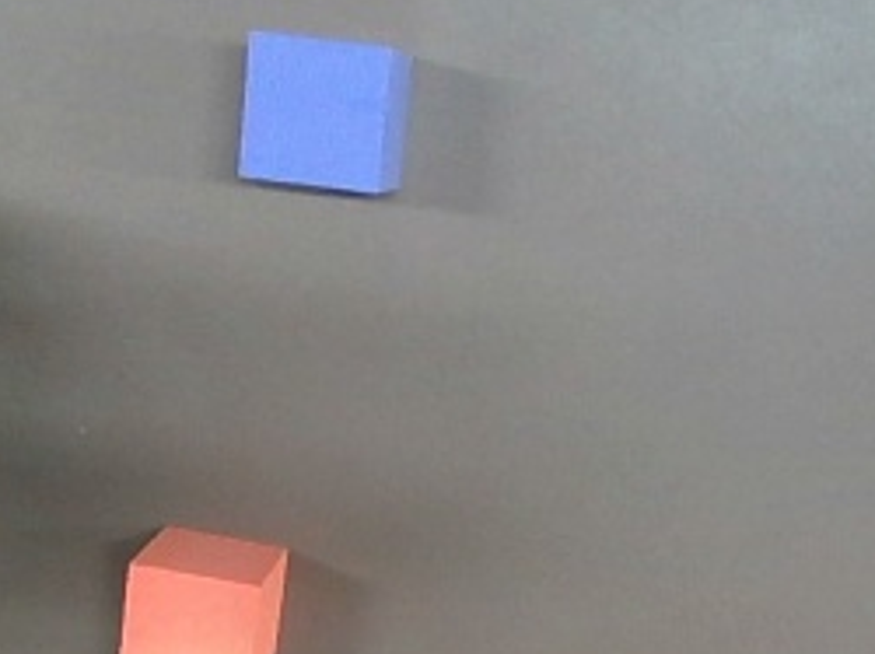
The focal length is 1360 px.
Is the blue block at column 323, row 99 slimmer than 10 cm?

yes

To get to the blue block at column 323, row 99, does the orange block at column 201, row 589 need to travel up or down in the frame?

up

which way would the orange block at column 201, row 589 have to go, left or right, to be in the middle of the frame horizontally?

right

